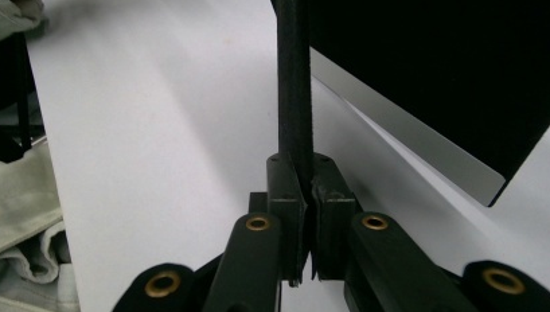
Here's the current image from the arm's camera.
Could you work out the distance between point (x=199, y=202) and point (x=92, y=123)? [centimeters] 12.7
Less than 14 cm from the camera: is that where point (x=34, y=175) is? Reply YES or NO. NO
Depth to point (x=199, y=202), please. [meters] 0.176
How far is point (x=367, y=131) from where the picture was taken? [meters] 0.176
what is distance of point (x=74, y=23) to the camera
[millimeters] 313
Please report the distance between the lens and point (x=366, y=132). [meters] 0.176
